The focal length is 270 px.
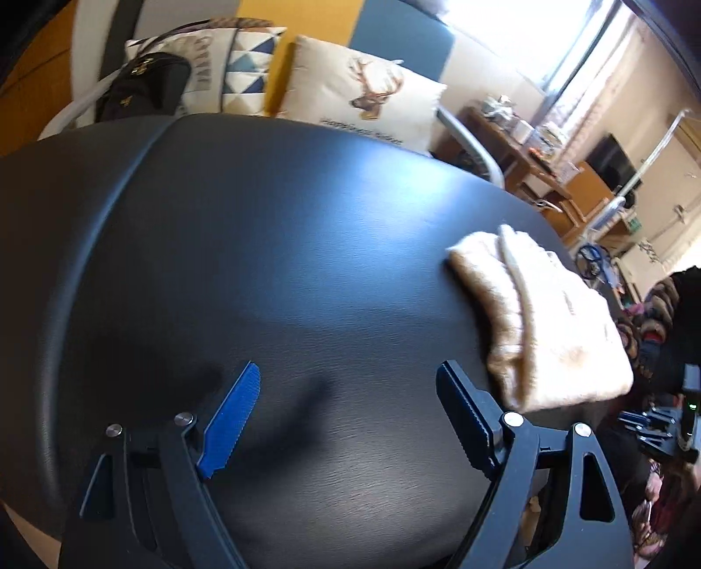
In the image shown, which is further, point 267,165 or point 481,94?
point 481,94

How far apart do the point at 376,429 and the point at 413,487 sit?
6.6 centimetres

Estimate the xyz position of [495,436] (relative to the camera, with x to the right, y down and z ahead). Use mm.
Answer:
(47, 45, 66)

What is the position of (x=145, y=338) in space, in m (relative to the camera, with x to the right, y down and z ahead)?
(-0.161, 0.038, 0.171)

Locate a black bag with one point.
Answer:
[140, 88]

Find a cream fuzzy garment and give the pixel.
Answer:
(543, 320)

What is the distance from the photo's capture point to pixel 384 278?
0.922 ft

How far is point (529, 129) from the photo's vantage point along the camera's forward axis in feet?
3.147

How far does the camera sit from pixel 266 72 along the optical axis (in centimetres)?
56.2

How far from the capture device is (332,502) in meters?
0.158

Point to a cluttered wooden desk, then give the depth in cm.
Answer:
(539, 149), 95.7 cm

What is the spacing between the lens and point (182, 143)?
297 mm

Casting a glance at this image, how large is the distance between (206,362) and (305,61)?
2.724 feet

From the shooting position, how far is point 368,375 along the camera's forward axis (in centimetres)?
22.3

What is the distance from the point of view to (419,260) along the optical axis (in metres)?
0.310

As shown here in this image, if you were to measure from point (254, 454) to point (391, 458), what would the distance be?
109 millimetres

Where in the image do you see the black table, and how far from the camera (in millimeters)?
[246, 245], 249 millimeters

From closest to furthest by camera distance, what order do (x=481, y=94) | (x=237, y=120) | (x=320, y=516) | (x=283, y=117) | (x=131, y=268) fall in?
1. (x=320, y=516)
2. (x=131, y=268)
3. (x=237, y=120)
4. (x=283, y=117)
5. (x=481, y=94)

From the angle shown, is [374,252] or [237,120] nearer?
[374,252]

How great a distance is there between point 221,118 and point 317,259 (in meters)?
0.331

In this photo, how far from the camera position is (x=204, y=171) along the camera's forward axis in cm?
28.4
